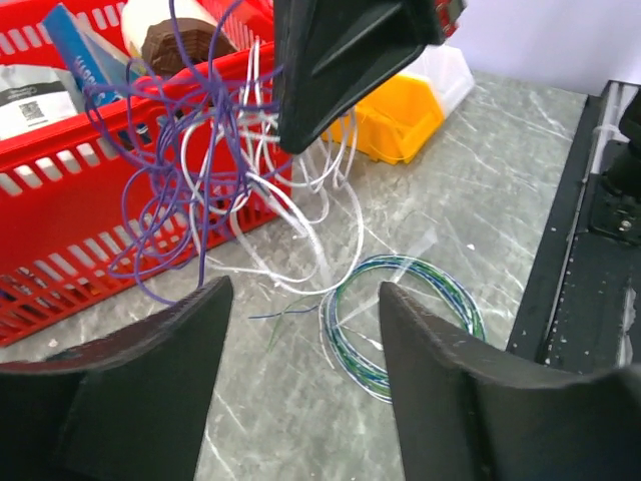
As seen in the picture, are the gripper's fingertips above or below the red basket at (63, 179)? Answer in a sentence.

In the picture, the gripper's fingertips are below the red basket at (63, 179).

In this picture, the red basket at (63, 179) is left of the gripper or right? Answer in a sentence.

In the photo, the red basket at (63, 179) is found to the left of the gripper.

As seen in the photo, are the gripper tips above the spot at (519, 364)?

Yes.

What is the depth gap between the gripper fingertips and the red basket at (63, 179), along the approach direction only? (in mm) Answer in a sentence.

For the fingertips to be even with the red basket at (63, 179), the arm must advance 162 mm.

